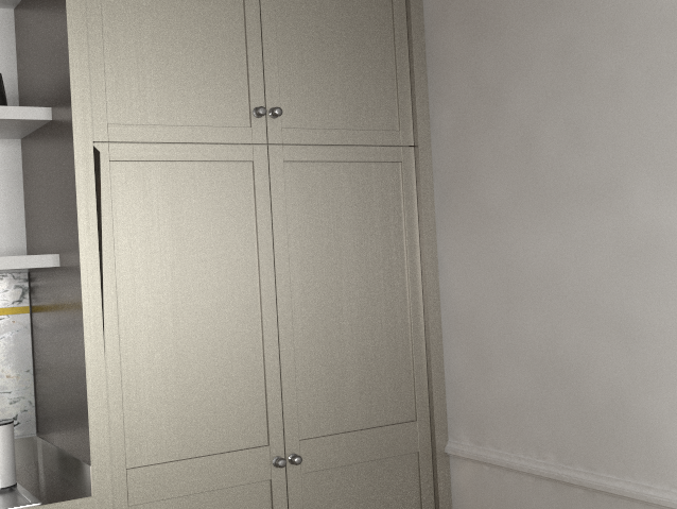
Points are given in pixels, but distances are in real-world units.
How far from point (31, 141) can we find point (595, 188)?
1.50 m

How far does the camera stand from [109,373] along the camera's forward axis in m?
2.26

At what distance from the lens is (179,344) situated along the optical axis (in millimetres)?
2366

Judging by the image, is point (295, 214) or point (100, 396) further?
point (295, 214)

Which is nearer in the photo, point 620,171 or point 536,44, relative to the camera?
point 620,171

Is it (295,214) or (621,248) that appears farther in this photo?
(295,214)

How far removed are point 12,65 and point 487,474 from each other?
5.79ft

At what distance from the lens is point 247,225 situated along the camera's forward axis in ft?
8.11

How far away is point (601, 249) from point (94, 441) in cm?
127

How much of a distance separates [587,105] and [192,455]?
1292 millimetres

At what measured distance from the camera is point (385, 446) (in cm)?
267

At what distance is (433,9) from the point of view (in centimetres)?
272

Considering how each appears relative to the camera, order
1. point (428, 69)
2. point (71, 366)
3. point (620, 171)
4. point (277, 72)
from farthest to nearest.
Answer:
point (428, 69), point (277, 72), point (71, 366), point (620, 171)

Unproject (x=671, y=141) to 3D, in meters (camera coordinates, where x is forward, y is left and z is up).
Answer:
(2.03, -0.71, 0.24)

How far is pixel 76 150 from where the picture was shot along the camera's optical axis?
2.22 metres

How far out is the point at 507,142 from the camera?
8.11 feet

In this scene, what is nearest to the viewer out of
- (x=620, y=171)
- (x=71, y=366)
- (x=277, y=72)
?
(x=620, y=171)

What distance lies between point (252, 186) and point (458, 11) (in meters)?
0.76

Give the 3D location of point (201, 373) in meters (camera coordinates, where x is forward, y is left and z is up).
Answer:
(2.39, 0.35, -0.30)

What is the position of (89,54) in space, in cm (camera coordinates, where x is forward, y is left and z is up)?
(226, 60, 48)

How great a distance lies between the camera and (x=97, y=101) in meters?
2.27

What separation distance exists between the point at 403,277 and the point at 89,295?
0.93 metres

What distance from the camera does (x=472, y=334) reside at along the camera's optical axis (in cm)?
263
